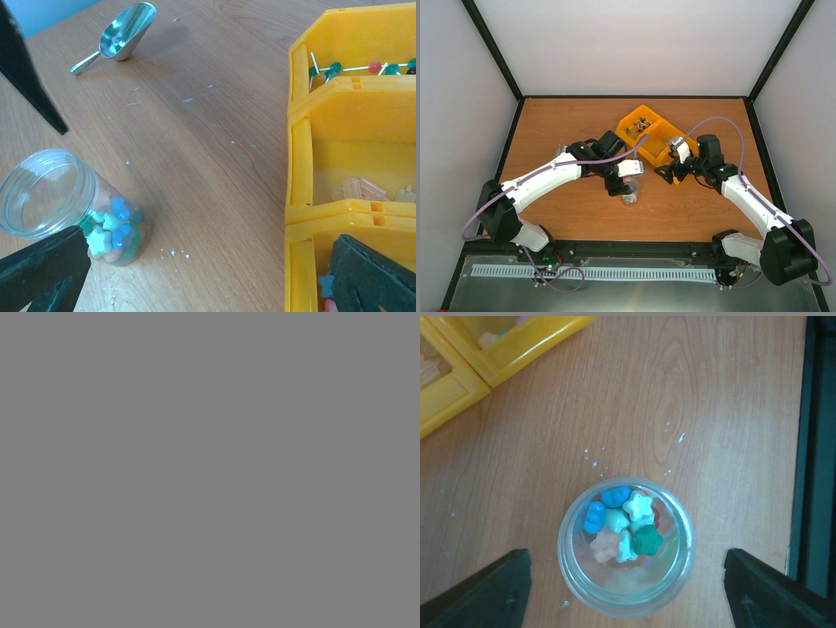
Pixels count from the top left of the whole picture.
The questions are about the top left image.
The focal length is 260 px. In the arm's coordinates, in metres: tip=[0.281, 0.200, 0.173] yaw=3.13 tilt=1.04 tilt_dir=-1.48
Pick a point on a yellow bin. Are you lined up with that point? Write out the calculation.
Yellow bin: at (326, 97)
Going straight down, the gripper lands at: (243, 291)
Gap right in the image ≈ 0.092 m
Gap up in the image ≈ 0.154 m
Image right, in the arm's axes = (cos(yaw), sin(yaw)) = (cos(3.13), sin(3.13)) = (-1.000, 0.012)
Image up, in the arm's axes = (-sin(yaw), cos(yaw)) = (-0.012, -1.000)
Move = gap right × image right + gap up × image up = 0.092 × (-1.000, 0.012) + 0.154 × (-0.012, -1.000) = (-0.094, -0.153) m
Goal = tip + move = (0.281, 0.200) + (-0.094, -0.153) = (0.187, 0.047) m
Length of the move = √((-0.094)² + (-0.153)²) = 0.180 m
Lined up (within 0.02 m)? 0.180 ≥ 0.02, so no
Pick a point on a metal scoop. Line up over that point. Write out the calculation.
Metal scoop: at (124, 35)
Going straight down, the gripper lands at: (243, 291)
Gap right in the image ≈ -0.177 m
Gap up in the image ≈ 0.385 m
Image right, in the arm's axes = (cos(yaw), sin(yaw)) = (cos(3.13), sin(3.13)) = (-1.000, 0.012)
Image up, in the arm's axes = (-sin(yaw), cos(yaw)) = (-0.012, -1.000)
Move = gap right × image right + gap up × image up = -0.177 × (-1.000, 0.012) + 0.385 × (-0.012, -1.000) = (0.172, -0.387) m
Goal = tip + move = (0.281, 0.200) + (0.172, -0.387) = (0.453, -0.187) m
Length of the move = √(0.172² + (-0.387)²) = 0.424 m
Lined up before moving (within 0.02 m)? 0.424 ≥ 0.02, so no
